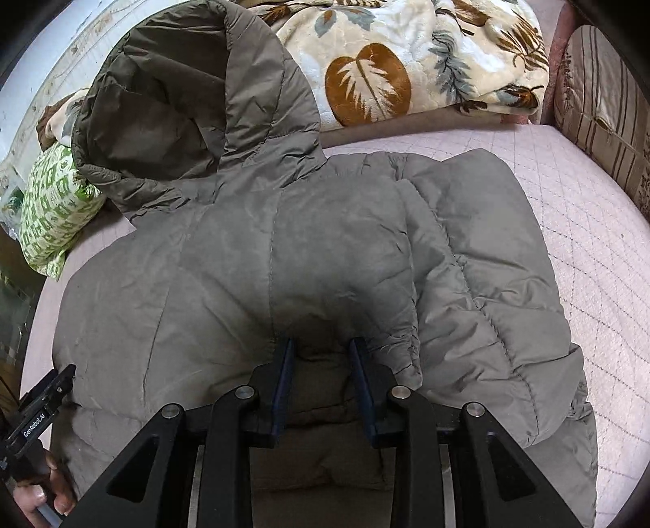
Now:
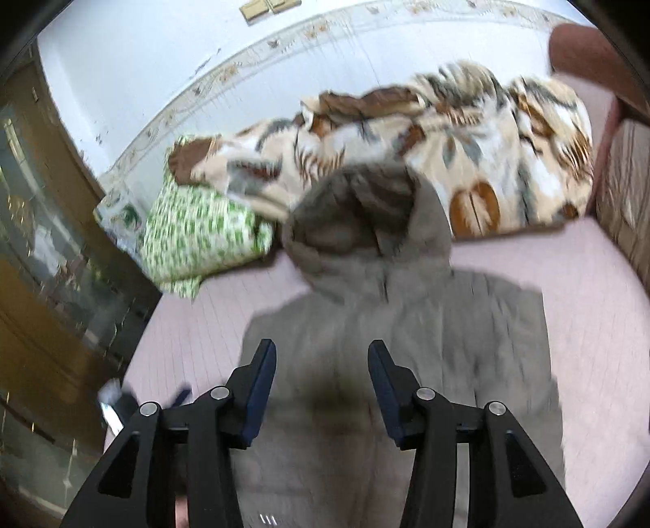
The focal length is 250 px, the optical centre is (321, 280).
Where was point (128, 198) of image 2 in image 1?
[16, 183]
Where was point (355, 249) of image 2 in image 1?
[182, 163]
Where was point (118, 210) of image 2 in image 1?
[7, 198]
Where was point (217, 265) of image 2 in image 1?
[64, 228]
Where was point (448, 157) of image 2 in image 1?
[322, 25]
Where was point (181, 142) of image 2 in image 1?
[51, 105]
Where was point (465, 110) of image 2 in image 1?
out of view
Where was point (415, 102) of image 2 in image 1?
out of view
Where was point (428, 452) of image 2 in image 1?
on the gripper
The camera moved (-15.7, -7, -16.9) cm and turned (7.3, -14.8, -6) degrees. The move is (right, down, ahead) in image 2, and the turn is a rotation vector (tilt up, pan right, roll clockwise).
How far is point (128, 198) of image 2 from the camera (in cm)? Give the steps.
Match in image 1: (16, 183)
Lens distortion: too large to triangulate
Estimated depth ≈ 78.3 cm
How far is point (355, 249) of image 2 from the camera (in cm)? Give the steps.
Match in image 1: (182, 163)
Lens distortion: too large to triangulate
Estimated depth ≈ 47.7 cm
